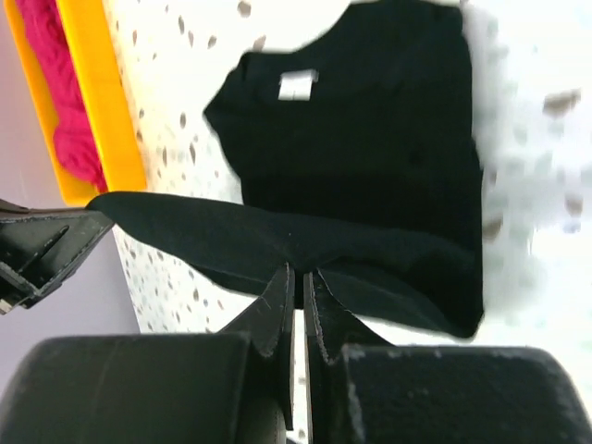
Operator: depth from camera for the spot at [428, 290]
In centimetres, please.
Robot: 27.4
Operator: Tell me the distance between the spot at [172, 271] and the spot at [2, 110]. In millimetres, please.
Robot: 421
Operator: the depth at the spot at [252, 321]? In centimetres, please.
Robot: 8.7
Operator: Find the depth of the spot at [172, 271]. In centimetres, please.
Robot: 61.5
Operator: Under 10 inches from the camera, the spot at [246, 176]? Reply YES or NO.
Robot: NO.
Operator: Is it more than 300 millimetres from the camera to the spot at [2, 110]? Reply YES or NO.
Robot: YES.
